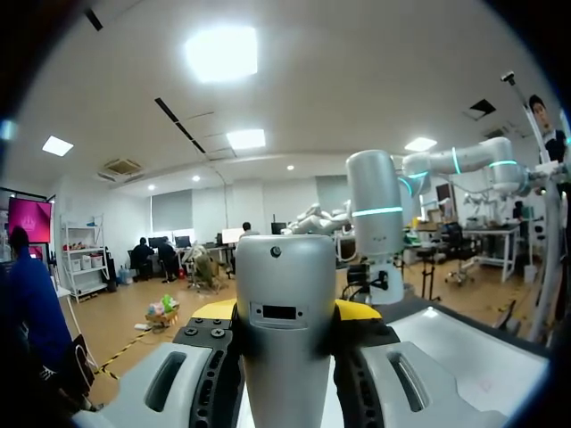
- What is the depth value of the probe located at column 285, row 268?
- 0.07 metres
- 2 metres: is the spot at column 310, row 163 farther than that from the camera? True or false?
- true
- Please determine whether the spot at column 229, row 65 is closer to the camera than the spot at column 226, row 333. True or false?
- false
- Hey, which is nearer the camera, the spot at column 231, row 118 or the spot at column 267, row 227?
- the spot at column 231, row 118
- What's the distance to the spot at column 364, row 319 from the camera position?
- 0.08 metres
